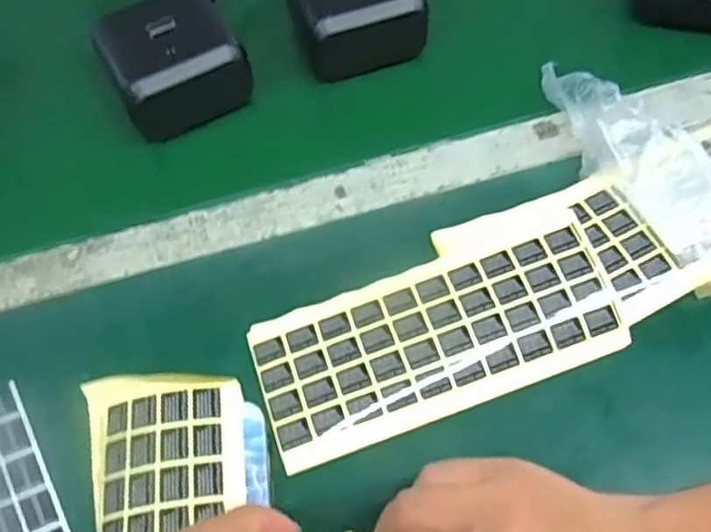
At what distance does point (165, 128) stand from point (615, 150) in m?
0.299

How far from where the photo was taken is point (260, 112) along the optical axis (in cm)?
70.3

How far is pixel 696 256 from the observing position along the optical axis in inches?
15.14

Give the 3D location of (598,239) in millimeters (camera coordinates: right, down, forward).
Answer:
(143, -16, 398)

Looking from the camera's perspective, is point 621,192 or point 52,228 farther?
point 52,228

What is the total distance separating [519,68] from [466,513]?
45.9cm

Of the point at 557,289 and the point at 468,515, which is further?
the point at 557,289

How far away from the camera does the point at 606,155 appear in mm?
404

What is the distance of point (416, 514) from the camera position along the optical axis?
29.0 cm

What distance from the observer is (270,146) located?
69.7 centimetres

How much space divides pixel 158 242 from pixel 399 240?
0.155m

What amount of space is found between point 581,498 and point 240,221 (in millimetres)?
260

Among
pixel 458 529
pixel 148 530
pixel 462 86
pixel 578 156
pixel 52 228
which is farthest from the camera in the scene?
pixel 52 228

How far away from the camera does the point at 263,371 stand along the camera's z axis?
1.258ft

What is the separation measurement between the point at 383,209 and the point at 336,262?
4.8 cm

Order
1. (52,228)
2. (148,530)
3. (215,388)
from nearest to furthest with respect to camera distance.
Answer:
(148,530) < (215,388) < (52,228)

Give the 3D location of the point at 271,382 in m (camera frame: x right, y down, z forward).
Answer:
(-0.047, 0.066, 0.381)

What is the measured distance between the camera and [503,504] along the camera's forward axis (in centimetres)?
28.6

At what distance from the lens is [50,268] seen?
427 millimetres

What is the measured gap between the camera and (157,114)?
465 millimetres

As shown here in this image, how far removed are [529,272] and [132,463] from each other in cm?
24.0

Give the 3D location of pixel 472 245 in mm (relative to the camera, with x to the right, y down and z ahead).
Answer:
(70, -12, 401)
